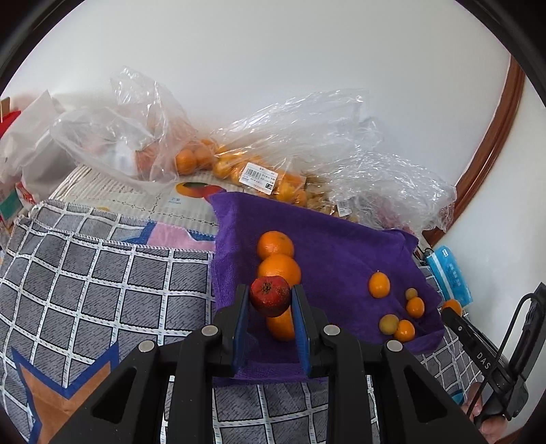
I'd like to know which is nearer the camera: the spot at (113, 365) or the spot at (145, 271).

The spot at (113, 365).

I'd like to know which is nearer the camera: the spot at (136, 255) or the spot at (374, 151).

The spot at (136, 255).

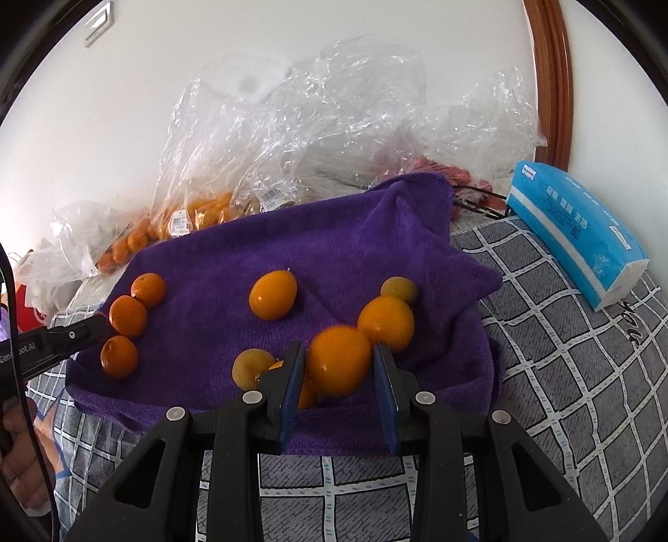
I'd like to know which is nearer the camera: the spot at (420, 424) or the spot at (404, 179).

The spot at (420, 424).

I'd like to know which is nearer the camera: the spot at (304, 398) or the spot at (317, 249).

The spot at (304, 398).

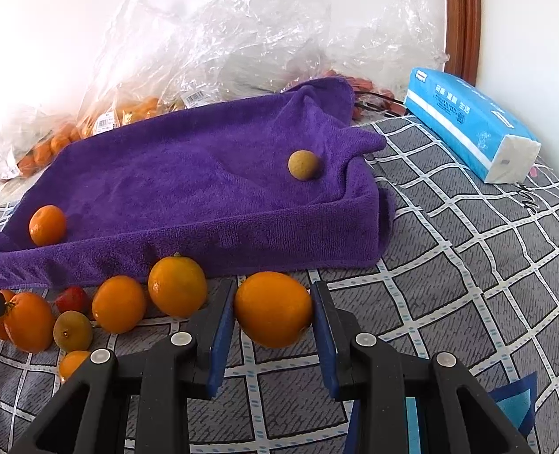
I'd like to know which is nearer the camera: the spot at (373, 22) or the spot at (198, 439).

The spot at (198, 439).

I'd like to know which is nearer the camera: the spot at (289, 300) or the spot at (153, 169).

The spot at (289, 300).

